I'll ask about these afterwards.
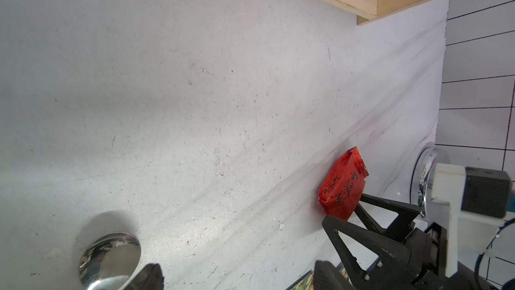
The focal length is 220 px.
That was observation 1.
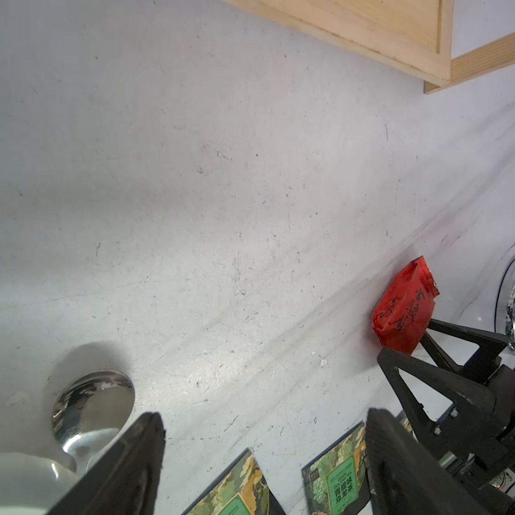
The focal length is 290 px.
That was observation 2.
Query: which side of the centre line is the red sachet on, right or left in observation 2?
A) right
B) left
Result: A)
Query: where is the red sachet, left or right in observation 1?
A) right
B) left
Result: A)
